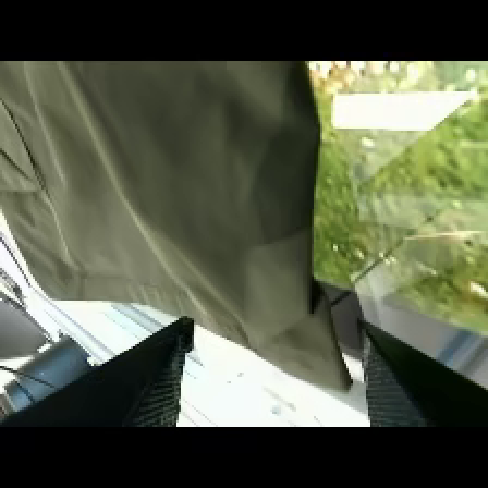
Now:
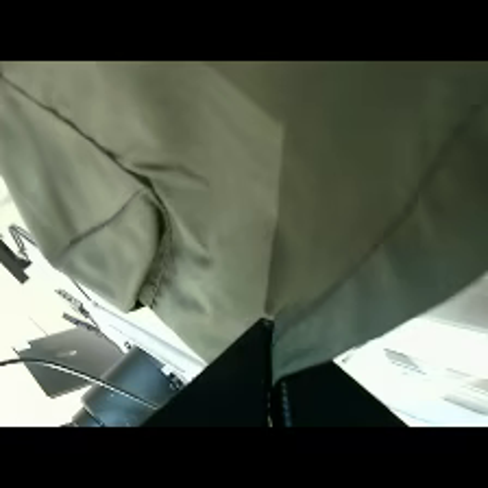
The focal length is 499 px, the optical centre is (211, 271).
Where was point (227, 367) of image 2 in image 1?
on the gripper
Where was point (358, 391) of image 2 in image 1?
on the gripper
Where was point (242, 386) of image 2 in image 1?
on the gripper
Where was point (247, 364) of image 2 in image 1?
on the gripper
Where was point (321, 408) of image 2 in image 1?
on the gripper
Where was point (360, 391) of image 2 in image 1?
on the gripper
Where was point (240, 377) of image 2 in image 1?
on the gripper
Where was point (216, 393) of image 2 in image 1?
on the gripper
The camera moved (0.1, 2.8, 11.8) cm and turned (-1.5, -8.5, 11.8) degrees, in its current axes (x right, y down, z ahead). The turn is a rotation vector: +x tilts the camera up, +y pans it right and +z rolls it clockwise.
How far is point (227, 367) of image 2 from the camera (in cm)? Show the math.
Same point in image 1: it moves with the camera, so can't triangulate
Depth by eye ~ 12.5 cm
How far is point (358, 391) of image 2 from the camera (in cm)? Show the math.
Same point in image 1: it moves with the camera, so can't triangulate
Depth by eye ~ 11.3 cm
